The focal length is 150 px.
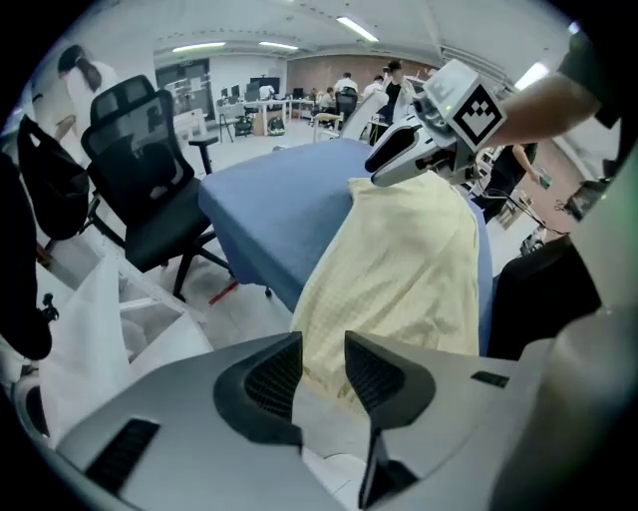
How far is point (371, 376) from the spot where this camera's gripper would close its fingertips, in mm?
46

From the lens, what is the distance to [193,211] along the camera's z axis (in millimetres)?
512

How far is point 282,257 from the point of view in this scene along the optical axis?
18.0cm

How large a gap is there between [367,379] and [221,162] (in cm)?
277.5

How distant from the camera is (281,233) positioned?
0.203m

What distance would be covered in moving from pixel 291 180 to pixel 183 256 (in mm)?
858

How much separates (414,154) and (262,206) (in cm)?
23.4

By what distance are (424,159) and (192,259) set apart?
123.2cm

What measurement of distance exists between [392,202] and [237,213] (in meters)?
0.266

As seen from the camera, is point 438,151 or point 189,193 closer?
point 438,151

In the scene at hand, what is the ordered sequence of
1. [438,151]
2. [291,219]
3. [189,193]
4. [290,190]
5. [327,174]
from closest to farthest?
1. [438,151]
2. [291,219]
3. [290,190]
4. [327,174]
5. [189,193]

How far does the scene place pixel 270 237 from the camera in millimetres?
197

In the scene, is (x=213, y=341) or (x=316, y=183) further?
(x=213, y=341)

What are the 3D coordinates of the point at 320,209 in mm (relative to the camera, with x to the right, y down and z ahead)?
(-1, -81, 242)

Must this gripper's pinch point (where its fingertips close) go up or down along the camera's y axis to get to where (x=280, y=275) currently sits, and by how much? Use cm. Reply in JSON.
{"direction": "up", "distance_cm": 3.2}

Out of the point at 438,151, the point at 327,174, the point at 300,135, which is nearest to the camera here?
the point at 438,151

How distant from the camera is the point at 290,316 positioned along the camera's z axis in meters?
0.745

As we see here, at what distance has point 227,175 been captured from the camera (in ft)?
0.945

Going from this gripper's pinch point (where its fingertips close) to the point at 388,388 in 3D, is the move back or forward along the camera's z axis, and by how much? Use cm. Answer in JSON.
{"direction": "back", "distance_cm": 5.0}

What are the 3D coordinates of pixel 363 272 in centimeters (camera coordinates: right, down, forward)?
(4.9, 1.7, 16.9)

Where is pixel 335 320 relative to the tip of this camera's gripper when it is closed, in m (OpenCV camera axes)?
(0.006, 0.009, 0.033)

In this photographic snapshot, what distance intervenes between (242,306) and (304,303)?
75.3 centimetres

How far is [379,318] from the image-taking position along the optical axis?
146 millimetres

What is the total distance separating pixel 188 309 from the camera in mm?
538

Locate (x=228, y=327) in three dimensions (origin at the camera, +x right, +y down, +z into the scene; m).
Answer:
(-0.476, 0.360, 0.664)

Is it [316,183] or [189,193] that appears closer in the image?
[316,183]

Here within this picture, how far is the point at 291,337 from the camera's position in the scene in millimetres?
97
